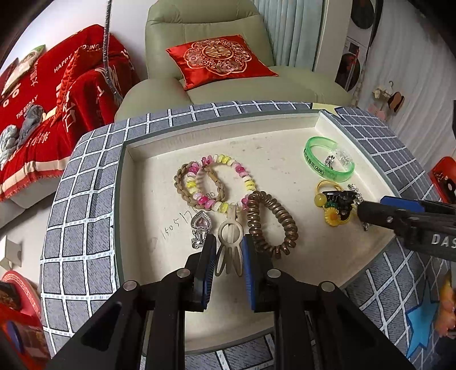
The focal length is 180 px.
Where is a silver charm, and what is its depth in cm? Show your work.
Pixel: (201, 224)
Opposite edges: (192, 229), (210, 228)
Apparent size = sqrt((210 - 192)^2 + (229 - 228)^2) = 18 px
Real size: about 1.5 cm
Distance = focal length * real size / apparent size = 180 * 1.5 / 18 = 15.0 cm
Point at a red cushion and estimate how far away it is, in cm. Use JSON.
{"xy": [206, 61], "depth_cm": 58.7}
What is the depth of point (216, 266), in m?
0.123
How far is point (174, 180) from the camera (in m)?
0.182
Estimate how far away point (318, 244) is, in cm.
14.4
